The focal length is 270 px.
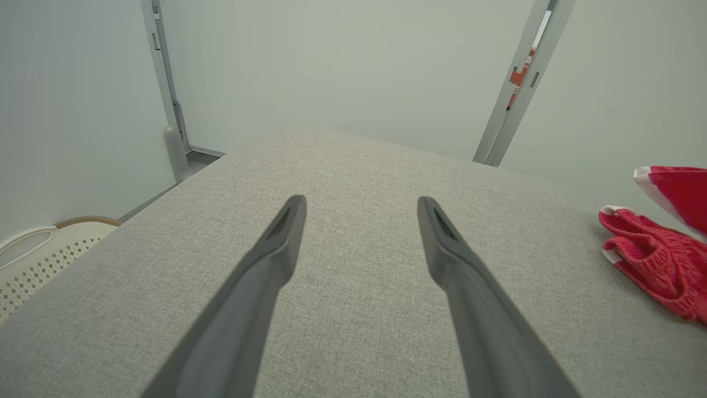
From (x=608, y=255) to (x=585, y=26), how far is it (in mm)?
568

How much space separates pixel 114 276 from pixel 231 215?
106 millimetres

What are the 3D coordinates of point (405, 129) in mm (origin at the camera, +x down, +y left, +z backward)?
(-173, -149, -776)

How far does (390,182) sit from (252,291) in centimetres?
30.1

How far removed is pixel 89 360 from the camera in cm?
16.1

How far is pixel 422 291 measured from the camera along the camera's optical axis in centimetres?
22.5

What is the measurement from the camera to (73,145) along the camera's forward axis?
48.7 centimetres

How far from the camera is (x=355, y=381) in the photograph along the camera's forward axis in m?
0.171

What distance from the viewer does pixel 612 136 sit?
2.155 feet

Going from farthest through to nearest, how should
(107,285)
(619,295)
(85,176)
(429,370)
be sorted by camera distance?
1. (85,176)
2. (619,295)
3. (107,285)
4. (429,370)

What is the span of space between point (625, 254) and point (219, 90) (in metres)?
0.978

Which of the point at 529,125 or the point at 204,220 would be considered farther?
the point at 529,125

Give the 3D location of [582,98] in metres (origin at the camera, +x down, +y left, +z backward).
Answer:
(-0.220, -0.554, -0.633)

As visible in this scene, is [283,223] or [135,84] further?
[135,84]

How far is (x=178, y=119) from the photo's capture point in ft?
3.020

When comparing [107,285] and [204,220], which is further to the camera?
[204,220]

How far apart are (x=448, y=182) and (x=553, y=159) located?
21.34 inches

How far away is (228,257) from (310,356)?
111mm

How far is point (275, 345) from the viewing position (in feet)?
0.601

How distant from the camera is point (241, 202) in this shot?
0.982ft

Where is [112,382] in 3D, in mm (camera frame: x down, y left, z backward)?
(118, 146, -154)

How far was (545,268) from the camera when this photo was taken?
257 mm

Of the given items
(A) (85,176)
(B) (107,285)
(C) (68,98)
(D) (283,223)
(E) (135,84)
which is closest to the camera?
(D) (283,223)
